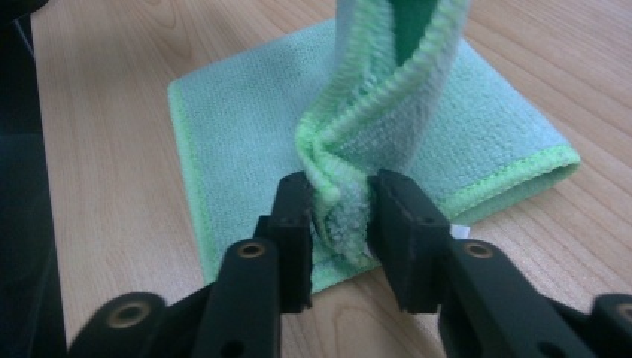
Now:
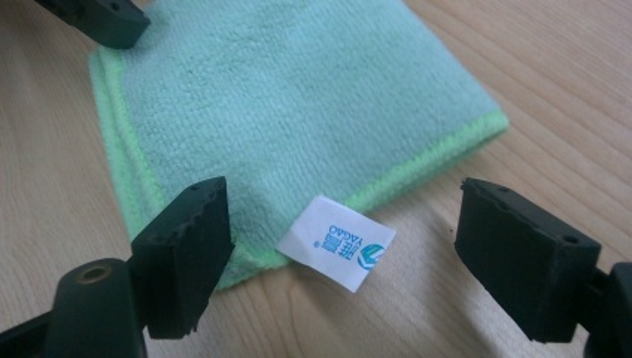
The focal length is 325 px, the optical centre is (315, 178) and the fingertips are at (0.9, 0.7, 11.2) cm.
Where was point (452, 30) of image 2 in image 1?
[516, 59]
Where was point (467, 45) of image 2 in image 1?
[533, 74]
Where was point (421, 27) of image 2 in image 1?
[488, 65]
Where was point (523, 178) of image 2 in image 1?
[597, 221]
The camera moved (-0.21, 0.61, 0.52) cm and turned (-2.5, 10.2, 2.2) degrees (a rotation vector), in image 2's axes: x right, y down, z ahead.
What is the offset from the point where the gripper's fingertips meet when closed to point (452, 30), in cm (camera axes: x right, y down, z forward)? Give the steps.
Same point in image 1: (516, 59)
Lens distortion: small
Corrected for the turn = (516, 59) rotated by (2.5, -10.2, -2.2) degrees = (441, 48)
Disparity in y = 48 - 30 = 18 px
Pixels from centre = 48 - 178 = -130 px
Depth = (focal length * move down - pixels from centre * move ahead) / disparity = (325 * 0.61 - (-130) * 0.52) / 18 = (198.25 - (-67.6)) / 18 = 265.85 / 18 = 14.8 cm
Right of the camera = (x - centre x) * depth / focal length = (452 - 315) * 14.8 / 325 = 6.2 cm
Down from the camera = (y - centre y) * depth / focal length = (30 - 178) * 14.8 / 325 = -6.7 cm
Offset = (right, down, depth) - fingertips = (6.2, -6.7, 14.8) - (0.9, 0.7, 11.2) = (5.3, -7.4, 3.6) cm
If I closed now, would that point be between the fingertips? no
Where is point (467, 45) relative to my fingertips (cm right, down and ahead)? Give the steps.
Same point in image 1: (533, 74)
Lens distortion: small
Corrected for the turn = (533, 74) rotated by (2.5, -10.2, -2.2) degrees = (456, 62)
Disparity in y = 62 - 45 = 17 px
Pixels from centre = 62 - 178 = -116 px
Depth = (focal length * move down - pixels from centre * move ahead) / disparity = (325 * 0.61 - (-116) * 0.52) / 17 = (198.25 - (-60.32)) / 17 = 258.57 / 17 = 15.2 cm
Right of the camera = (x - centre x) * depth / focal length = (467 - 315) * 15.2 / 325 = 7.1 cm
Down from the camera = (y - centre y) * depth / focal length = (45 - 178) * 15.2 / 325 = -6.2 cm
Offset = (right, down, depth) - fingertips = (7.1, -6.2, 15.2) - (0.9, 0.7, 11.2) = (6.2, -6.9, 4.0) cm
If I closed now, would that point be between the fingertips? no
